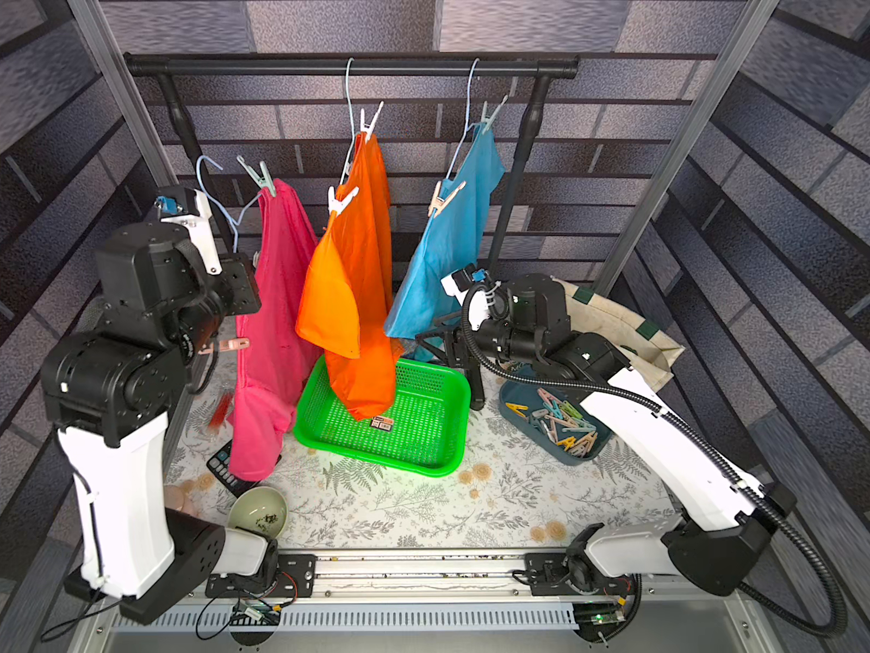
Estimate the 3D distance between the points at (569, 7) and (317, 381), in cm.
90.5
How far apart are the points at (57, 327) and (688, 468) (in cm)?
91.7
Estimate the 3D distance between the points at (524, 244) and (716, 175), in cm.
43.9
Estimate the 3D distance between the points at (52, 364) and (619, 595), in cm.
91.3
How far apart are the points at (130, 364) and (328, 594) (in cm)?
65.1
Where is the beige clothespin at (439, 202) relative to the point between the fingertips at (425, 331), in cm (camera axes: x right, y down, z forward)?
1.5, -19.6, -6.7
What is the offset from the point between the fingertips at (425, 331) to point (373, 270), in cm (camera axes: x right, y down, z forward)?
-9.5, -12.7, 15.3
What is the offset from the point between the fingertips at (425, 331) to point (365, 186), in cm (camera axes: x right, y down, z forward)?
-10.5, -26.9, 6.3
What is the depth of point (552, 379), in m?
0.495
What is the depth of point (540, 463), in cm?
89.8
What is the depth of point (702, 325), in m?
0.851
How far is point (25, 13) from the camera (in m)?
0.598
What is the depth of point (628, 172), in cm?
97.1
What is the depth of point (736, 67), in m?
0.766
